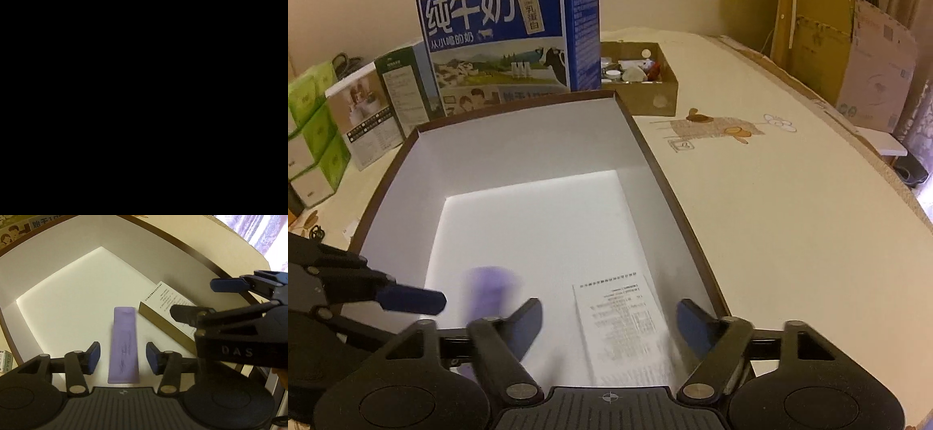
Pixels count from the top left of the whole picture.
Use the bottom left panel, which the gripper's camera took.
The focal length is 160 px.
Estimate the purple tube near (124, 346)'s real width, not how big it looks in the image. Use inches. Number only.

1.5

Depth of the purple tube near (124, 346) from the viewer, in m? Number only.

0.213

